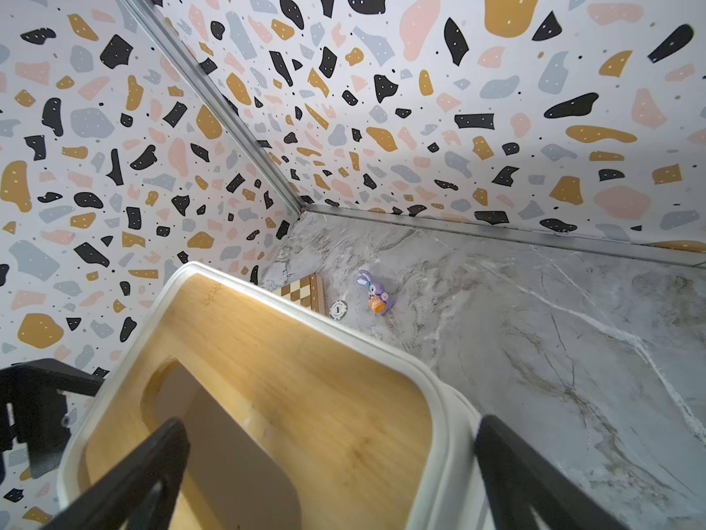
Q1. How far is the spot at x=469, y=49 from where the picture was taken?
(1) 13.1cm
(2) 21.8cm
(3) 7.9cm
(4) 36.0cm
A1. 4

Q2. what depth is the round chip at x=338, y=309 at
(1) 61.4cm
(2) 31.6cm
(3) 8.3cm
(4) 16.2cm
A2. 1

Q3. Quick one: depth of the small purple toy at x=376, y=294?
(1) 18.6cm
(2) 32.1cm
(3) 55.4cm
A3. 3

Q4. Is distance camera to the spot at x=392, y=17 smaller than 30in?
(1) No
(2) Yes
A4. 2

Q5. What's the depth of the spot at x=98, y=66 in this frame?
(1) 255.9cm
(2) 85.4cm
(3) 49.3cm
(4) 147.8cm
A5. 3

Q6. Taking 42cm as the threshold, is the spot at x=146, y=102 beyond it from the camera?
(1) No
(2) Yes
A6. 2

